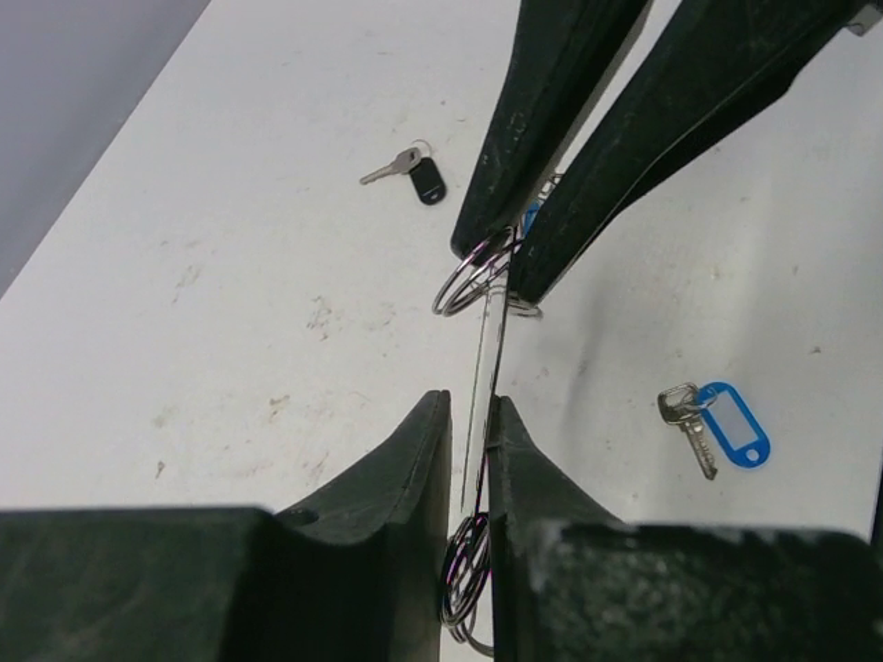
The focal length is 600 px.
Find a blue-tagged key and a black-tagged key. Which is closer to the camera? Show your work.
Blue-tagged key: pixel (733, 424), depth ≈ 31.3 cm
Black-tagged key: pixel (424, 173), depth ≈ 45.1 cm
Comparison: 31.3 < 45.1
Closer: blue-tagged key
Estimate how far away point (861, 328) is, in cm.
31.4
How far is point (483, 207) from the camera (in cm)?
11.1
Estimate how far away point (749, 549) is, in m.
0.03
